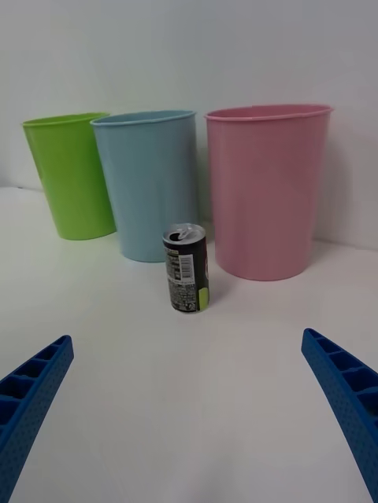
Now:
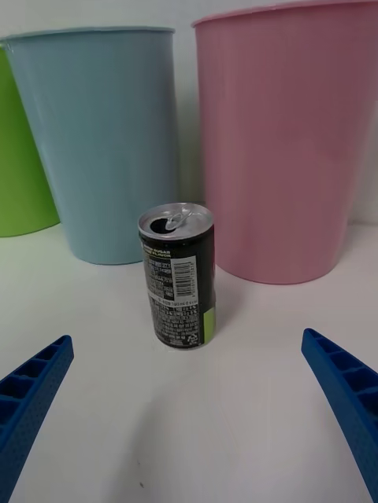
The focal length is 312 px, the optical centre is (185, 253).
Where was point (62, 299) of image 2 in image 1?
[116, 281]
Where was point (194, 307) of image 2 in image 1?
[192, 285]
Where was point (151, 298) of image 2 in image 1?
[168, 279]
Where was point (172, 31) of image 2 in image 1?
[195, 113]
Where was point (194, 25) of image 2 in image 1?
[205, 117]
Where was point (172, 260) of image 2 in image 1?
[179, 256]
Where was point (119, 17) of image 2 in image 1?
[165, 92]
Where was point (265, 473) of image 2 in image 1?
[218, 372]
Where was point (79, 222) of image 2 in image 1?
[130, 232]
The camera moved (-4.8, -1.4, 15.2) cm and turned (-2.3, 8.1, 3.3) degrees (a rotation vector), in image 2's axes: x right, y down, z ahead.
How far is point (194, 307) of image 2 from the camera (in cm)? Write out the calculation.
Same point in image 1: (192, 285)
Lens distortion: small
Without the rotation = (192, 285) rotated by (2.3, -8.1, -3.3) degrees = (149, 273)
Disparity in x = 149 - 194 = -45 px
Pixels from centre = 149 - 185 = -36 px
Depth = (focal length · move right - pixels from centre · move ahead) / disparity = (312 · (-4.8) - (-36) · 15.2) / (-45) = (-1497.6 - (-547.2)) / (-45) = -950.4 / (-45) = 21.1 cm
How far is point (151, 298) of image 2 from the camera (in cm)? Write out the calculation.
Same point in image 1: (168, 279)
Lens distortion: small
Without the rotation = (168, 279) rotated by (2.3, -8.1, -3.3) degrees = (124, 269)
Disparity in y = 269 - 298 = -29 px
Pixels from centre = 269 - 253 = 16 px
Depth = (focal length · move down - pixels from centre · move ahead) / disparity = (312 · (-1.4) - 16 · 15.2) / (-29) = (-436.8 - 243.2) / (-29) = -680 / (-29) = 23.4 cm
